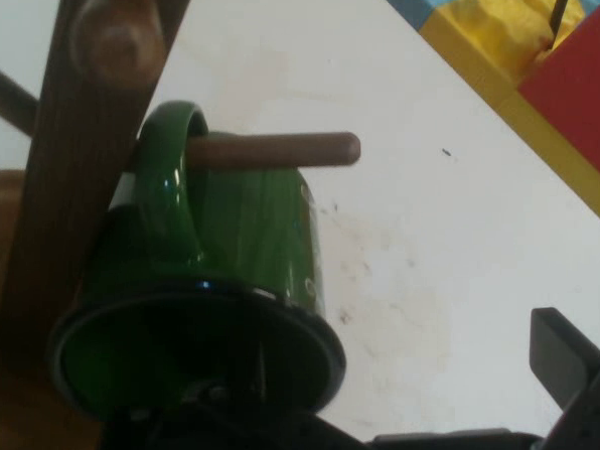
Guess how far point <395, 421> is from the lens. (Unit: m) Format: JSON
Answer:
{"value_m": 0.349}
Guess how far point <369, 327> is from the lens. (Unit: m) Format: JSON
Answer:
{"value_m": 0.375}
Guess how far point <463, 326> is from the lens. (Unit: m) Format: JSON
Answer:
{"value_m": 0.411}
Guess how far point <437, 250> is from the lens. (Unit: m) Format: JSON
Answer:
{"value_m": 0.438}
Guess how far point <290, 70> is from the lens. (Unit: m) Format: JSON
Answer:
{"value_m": 0.470}
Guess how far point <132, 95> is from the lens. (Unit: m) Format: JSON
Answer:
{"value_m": 0.142}
